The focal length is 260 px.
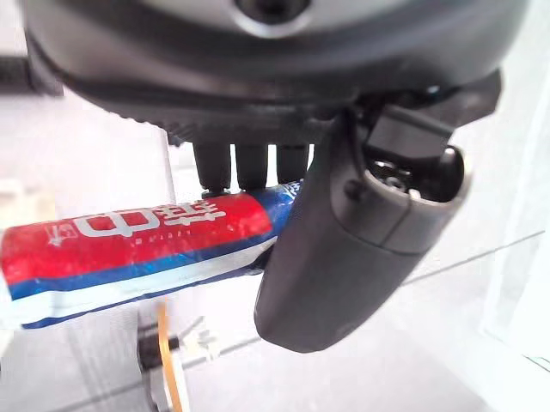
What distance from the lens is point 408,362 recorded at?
0.872 meters

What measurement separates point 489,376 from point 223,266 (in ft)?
4.673

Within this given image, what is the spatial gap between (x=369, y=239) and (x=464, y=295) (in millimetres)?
1059

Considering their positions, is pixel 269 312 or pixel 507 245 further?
pixel 507 245

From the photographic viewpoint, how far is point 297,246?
7.0cm

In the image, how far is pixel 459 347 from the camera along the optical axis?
0.940m

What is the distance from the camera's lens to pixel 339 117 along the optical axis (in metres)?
0.063

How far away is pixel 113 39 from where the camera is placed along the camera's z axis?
5.1cm

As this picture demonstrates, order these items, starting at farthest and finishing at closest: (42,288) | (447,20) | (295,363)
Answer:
(295,363)
(42,288)
(447,20)

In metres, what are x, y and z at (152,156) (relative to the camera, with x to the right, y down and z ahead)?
(-0.209, -0.097, 0.436)

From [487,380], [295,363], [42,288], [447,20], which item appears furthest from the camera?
[487,380]

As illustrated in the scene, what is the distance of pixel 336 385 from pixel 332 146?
0.925 metres

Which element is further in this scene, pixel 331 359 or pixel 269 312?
pixel 331 359

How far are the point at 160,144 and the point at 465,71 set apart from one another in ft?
1.501

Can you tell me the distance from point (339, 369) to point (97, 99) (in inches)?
35.57

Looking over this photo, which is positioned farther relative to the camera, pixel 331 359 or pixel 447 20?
pixel 331 359

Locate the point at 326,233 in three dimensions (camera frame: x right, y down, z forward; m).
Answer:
(0.012, 0.005, 0.062)

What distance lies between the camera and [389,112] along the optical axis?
5.6 centimetres

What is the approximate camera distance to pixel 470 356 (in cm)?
98.0

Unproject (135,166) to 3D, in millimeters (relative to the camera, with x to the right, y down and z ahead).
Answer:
(-235, -80, 431)

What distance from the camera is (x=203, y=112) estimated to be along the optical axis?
0.062 m

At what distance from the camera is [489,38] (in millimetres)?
44

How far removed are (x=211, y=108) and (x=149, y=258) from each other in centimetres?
5.0
